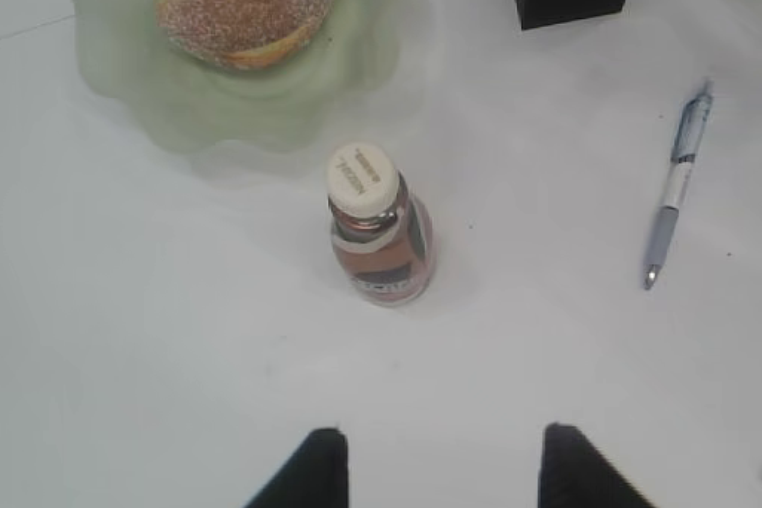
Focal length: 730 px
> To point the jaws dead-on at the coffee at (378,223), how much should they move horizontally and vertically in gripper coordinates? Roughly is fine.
3 cm to the left, then 2 cm down
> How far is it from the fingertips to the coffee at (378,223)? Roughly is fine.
23 cm
